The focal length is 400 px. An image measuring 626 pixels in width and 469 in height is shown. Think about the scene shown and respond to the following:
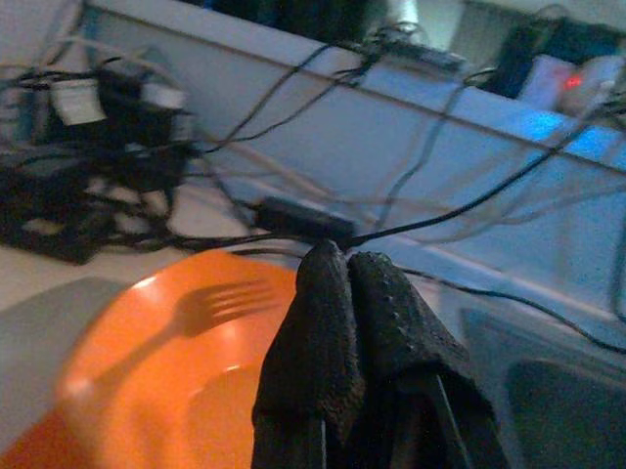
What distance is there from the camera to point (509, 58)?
48.8cm

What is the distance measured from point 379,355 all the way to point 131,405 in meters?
0.173

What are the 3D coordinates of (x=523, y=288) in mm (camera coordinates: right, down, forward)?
(273, 67, 507)

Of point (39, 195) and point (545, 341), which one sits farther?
point (545, 341)

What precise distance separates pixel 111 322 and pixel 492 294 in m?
0.465

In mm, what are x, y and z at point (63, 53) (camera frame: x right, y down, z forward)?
(-351, -258, 544)

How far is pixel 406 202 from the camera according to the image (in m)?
0.510

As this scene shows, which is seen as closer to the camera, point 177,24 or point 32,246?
point 32,246

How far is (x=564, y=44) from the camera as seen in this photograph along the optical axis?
1.520 ft

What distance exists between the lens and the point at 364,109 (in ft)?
1.610

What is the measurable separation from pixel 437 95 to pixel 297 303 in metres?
0.443

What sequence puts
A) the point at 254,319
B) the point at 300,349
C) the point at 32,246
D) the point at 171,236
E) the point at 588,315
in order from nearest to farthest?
the point at 300,349 < the point at 254,319 < the point at 32,246 < the point at 171,236 < the point at 588,315

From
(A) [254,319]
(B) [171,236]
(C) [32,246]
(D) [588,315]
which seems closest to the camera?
(A) [254,319]

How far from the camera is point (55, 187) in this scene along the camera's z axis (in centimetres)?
31.6

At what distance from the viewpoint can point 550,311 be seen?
0.500 m

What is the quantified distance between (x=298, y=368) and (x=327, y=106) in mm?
484

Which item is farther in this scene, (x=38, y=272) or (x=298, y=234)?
(x=298, y=234)

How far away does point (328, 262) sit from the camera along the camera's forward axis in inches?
3.26

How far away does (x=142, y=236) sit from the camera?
0.388 meters

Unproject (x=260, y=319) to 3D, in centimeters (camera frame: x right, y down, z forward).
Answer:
(-3.7, 5.7, 27.1)

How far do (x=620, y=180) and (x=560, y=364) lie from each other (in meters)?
0.215

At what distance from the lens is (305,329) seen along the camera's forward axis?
66mm

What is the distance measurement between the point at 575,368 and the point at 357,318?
0.476 meters
